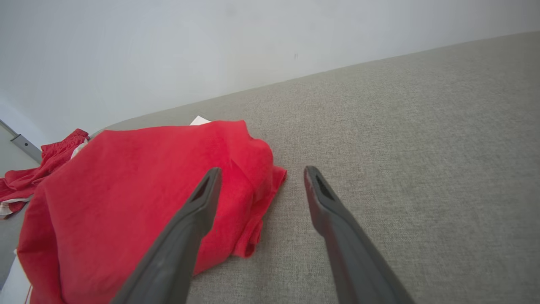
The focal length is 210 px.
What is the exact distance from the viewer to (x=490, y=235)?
11.5 centimetres

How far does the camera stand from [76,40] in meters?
0.56

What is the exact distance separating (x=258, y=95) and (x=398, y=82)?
200mm

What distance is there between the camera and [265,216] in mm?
167

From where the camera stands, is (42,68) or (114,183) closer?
(114,183)

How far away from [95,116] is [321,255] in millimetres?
918

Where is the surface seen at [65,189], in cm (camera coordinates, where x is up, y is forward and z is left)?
(-3.3, 17.2, 17.8)

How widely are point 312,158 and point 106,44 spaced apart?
67.7cm

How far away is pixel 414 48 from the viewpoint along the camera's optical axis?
440 millimetres

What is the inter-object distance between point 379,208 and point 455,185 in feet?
0.18

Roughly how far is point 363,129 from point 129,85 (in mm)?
695

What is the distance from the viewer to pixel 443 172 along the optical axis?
149 mm

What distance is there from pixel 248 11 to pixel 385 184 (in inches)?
18.34

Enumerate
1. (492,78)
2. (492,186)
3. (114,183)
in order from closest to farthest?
(492,186) → (114,183) → (492,78)

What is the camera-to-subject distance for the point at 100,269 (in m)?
0.14

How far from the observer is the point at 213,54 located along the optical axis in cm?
52.2

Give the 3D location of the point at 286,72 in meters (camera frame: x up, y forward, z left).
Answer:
(0.197, 0.523, -0.041)

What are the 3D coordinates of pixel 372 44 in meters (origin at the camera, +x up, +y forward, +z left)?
(0.235, 0.452, -0.226)

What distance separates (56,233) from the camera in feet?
0.50

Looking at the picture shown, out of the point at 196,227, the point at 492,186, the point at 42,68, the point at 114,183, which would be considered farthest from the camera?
the point at 42,68

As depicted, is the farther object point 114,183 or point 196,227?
point 114,183

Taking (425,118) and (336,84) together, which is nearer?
(425,118)

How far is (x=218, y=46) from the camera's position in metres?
0.51
